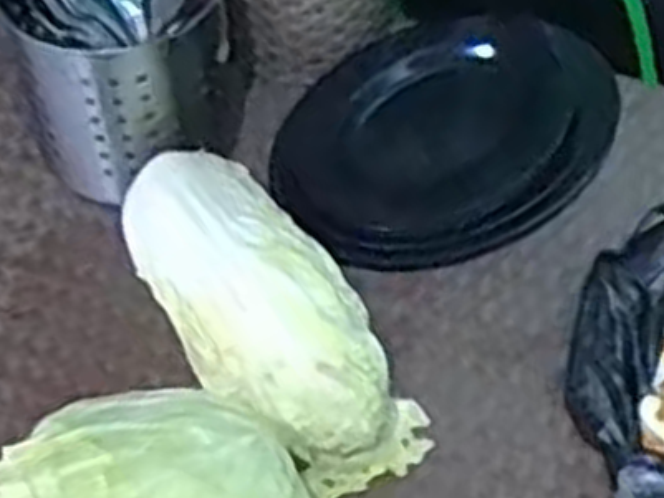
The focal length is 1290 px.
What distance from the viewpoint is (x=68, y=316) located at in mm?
752

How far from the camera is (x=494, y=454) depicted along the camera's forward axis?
686mm

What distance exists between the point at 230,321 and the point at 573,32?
35.3 cm

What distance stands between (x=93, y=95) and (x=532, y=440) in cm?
30.6

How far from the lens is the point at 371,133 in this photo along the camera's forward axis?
79.8cm

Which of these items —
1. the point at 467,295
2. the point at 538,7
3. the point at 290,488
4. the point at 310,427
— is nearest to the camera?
the point at 290,488

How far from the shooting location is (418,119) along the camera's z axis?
805mm

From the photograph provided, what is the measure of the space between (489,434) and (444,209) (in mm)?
148

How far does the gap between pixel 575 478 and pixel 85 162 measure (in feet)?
1.110

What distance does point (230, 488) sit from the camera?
0.572 m

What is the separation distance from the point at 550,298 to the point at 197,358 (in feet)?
0.690

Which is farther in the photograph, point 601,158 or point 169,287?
point 601,158

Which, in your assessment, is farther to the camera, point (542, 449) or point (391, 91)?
point (391, 91)

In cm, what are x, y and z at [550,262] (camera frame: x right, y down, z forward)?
(12.9, 0.8, 75.5)

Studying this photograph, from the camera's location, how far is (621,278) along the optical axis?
2.232 feet

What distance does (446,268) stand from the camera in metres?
0.756

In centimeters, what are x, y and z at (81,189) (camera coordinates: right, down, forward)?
(-15.0, -3.6, 79.0)

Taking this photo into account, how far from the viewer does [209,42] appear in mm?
716

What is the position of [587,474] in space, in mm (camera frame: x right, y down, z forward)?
(134, 119, 671)

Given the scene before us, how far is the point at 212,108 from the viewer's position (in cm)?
75.5

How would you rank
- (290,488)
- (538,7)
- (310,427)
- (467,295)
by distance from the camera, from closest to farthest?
1. (290,488)
2. (310,427)
3. (467,295)
4. (538,7)

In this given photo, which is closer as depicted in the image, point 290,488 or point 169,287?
point 290,488

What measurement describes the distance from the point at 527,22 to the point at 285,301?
0.313m
